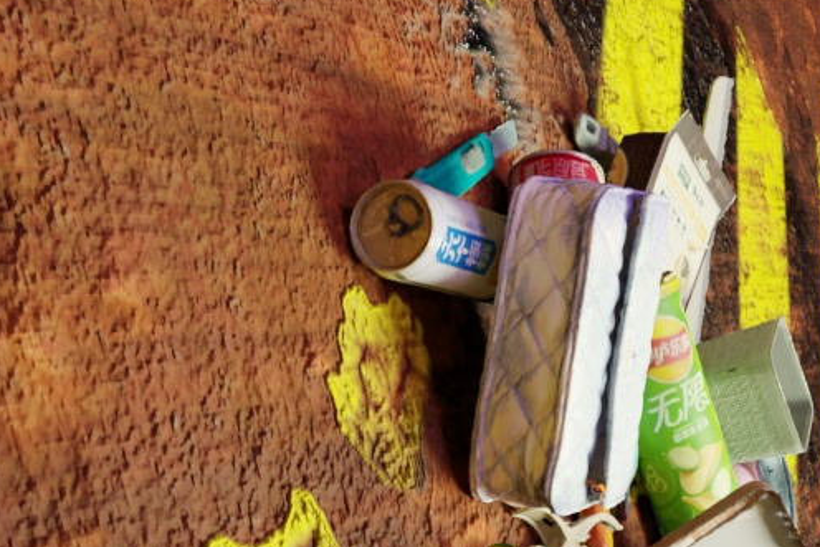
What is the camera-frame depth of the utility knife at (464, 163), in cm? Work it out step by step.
Edge pixels: (418, 181), (515, 124)
Physical size parallel to the image plane ≈ 7.1 cm
Apparent size = sqrt((515 - 418)^2 + (181 - 124)^2) = 113 px
Focal length ≈ 1520 px
Depth = focal length * physical size / apparent size = 1520 * 7.1 / 113 = 95.5 cm
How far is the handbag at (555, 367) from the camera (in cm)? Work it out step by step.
Edge pixels: (596, 181), (544, 508)
Physical size parallel to the image plane ≈ 19.3 cm
Apparent size = sqrt((596 - 544)^2 + (508 - 181)^2) = 331 px
Depth = focal length * physical size / apparent size = 1520 * 19.3 / 331 = 88.6 cm
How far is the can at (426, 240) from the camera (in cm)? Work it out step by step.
Edge pixels: (349, 216), (500, 250)
Physical size parallel to the image plane ≈ 8.6 cm
Apparent size = sqrt((500 - 349)^2 + (250 - 216)^2) = 155 px
Depth = focal length * physical size / apparent size = 1520 * 8.6 / 155 = 84.3 cm
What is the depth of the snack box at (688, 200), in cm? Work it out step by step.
Edge pixels: (620, 141), (690, 307)
Physical size parallel to the image plane ≈ 14.4 cm
Apparent size = sqrt((690 - 620)^2 + (307 - 141)^2) = 180 px
Depth = focal length * physical size / apparent size = 1520 * 14.4 / 180 = 121.6 cm
